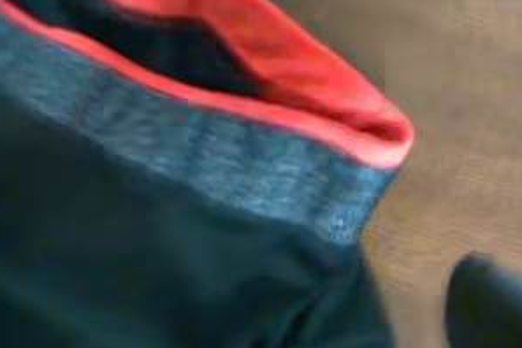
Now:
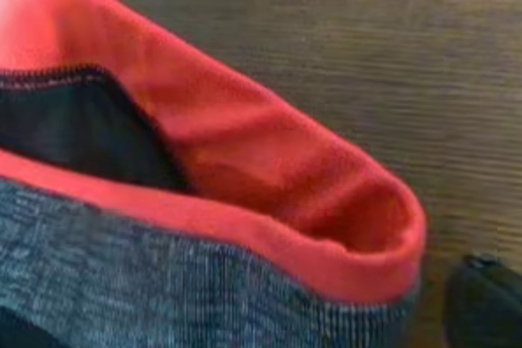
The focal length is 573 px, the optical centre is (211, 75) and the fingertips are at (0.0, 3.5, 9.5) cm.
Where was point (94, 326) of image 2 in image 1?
[207, 172]
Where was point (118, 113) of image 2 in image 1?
[218, 54]
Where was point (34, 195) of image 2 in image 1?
[160, 95]
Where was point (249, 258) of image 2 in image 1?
[323, 140]
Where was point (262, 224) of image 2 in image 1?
[332, 124]
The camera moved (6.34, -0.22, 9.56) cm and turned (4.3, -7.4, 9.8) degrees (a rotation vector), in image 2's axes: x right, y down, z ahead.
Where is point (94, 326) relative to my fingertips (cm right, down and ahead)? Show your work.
In image 1: (207, 172)
Lens distortion: small
Without the rotation = (207, 172) rotated by (-4.3, 7.4, -9.8) degrees = (302, 211)
Parallax in x = 302 - 94 = 208 px
Pixels from centre = 302 - 211 = 91 px
Depth = (focal length * move right - pixels from centre * move ahead) / parallax = (573 * 6.34 - 91 * 9.56) / 208 = (3632.82 - 869.96) / 208 = 2762.86 / 208 = 13.3 cm
Right of the camera = (x - centre x) * depth / focal length = (94 - 211) * 13.3 / 573 = -2.7 cm
Down from the camera = (y - centre y) * depth / focal length = (326 - 75) * 13.3 / 573 = 5.8 cm
Offset = (right, down, depth) - fingertips = (-2.7, 5.8, 13.3) - (0.0, 3.5, 9.5) = (-2.7, 2.3, 3.8) cm
Would the fingertips close on that exact spot? no
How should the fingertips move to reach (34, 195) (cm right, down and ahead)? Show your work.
In image 1: (160, 95)
Lens distortion: small
Without the rotation = (160, 95) rotated by (-4.3, 7.4, -9.8) degrees = (242, 140)
Parallax in x = 242 - 34 = 208 px
Pixels from centre = 242 - 211 = 31 px
Depth = (focal length * move right - pixels from centre * move ahead) / parallax = (573 * 6.34 - 31 * 9.56) / 208 = (3632.82 - 296.36) / 208 = 3336.46 / 208 = 16.0 cm
Right of the camera = (x - centre x) * depth / focal length = (34 - 211) * 16.0 / 573 = -4.9 cm
Down from the camera = (y - centre y) * depth / focal length = (195 - 75) * 16.0 / 573 = 3.4 cm
Offset = (right, down, depth) - fingertips = (-4.9, 3.4, 16.0) - (0.0, 3.5, 9.5) = (-4.9, -0.1, 6.5) cm
Would the fingertips close on that exact spot? no
